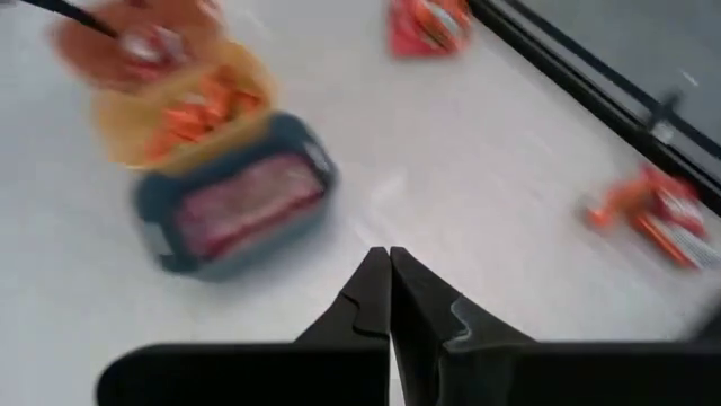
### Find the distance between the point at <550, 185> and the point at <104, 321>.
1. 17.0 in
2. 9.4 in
1

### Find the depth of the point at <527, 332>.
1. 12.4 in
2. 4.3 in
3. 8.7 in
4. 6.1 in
1

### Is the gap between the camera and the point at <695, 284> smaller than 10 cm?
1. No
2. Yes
1

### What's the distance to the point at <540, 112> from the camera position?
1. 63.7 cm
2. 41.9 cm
2

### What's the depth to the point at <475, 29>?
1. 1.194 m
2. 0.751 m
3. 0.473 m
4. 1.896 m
3

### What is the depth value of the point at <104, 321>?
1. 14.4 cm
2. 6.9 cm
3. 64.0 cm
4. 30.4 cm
4

